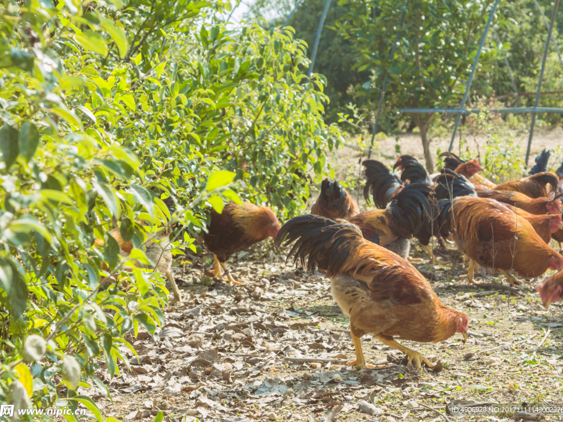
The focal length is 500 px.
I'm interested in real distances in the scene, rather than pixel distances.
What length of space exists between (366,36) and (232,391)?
10928 mm

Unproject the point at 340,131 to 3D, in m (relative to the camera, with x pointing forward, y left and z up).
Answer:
(6.83, -0.80, 1.08)

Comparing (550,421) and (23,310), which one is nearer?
(23,310)

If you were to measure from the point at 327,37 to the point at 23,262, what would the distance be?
21.2 metres

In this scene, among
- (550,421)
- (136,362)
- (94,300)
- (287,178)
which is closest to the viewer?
(94,300)

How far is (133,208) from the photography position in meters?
1.78

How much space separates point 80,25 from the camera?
8.56ft

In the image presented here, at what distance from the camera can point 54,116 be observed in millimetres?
1579

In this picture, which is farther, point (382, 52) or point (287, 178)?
point (382, 52)

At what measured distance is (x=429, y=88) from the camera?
11827 millimetres

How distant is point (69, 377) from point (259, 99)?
4756 mm

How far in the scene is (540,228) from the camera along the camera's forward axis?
21.4ft

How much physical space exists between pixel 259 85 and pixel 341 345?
3264mm

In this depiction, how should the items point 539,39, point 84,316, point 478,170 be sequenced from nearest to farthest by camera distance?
point 84,316 → point 478,170 → point 539,39

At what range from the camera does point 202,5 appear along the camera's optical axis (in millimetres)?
4429

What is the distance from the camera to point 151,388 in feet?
11.9

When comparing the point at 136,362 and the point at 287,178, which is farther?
the point at 287,178

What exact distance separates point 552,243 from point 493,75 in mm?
15370

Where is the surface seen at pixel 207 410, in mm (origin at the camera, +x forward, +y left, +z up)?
(3259, 481, -1305)

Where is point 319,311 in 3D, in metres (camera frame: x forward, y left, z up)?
(5.45, -0.42, -1.09)

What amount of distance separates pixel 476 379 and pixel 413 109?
29.9ft

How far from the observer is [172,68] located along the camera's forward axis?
424cm

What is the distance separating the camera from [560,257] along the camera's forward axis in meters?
5.69
